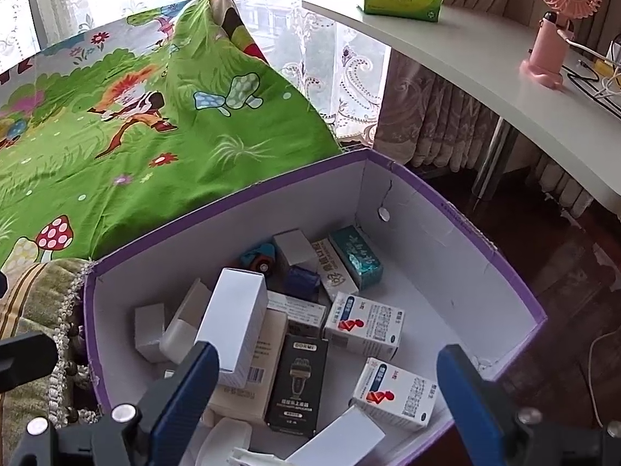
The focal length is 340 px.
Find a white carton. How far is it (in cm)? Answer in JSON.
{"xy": [237, 330], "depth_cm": 23.1}
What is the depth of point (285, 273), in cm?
33.7
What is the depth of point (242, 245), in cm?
33.4
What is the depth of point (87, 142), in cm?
37.7
